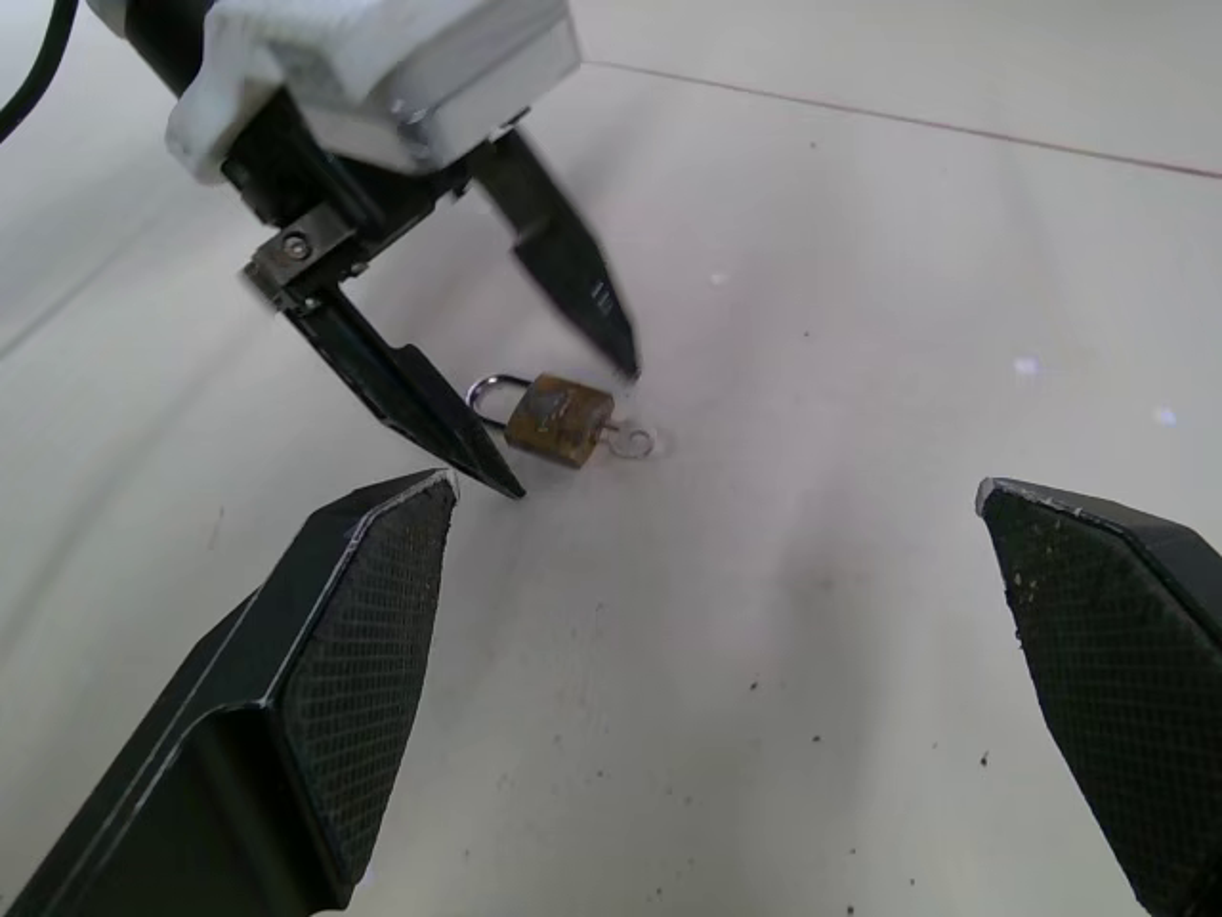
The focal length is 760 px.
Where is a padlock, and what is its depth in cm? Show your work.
Pixel: (558, 425)
Edge pixels: (471, 390), (652, 451)
Size in pixels = √((652 - 471)² + (451 - 390)²) = 191 px
Real size ≈ 5.5 cm
Depth = focal length × real size / size in pixels = 760 × 5.5 / 191 = 21.9 cm
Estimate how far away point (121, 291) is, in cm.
26.5
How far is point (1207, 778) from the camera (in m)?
0.06
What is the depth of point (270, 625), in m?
0.07
